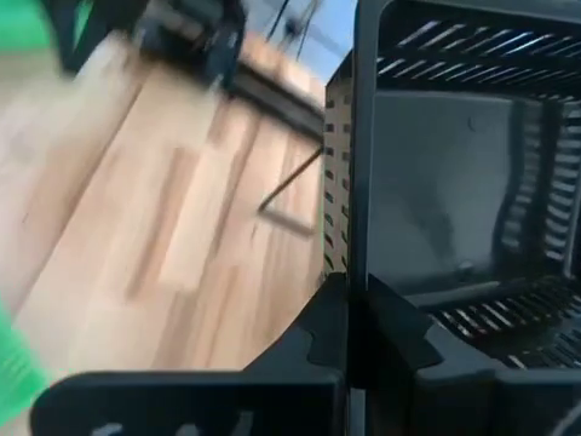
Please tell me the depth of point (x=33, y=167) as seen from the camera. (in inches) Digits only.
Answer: 15.0
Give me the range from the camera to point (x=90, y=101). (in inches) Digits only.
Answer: 17.5
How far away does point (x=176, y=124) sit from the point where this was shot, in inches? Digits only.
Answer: 19.5
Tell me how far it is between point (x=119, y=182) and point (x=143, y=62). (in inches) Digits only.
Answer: 7.2
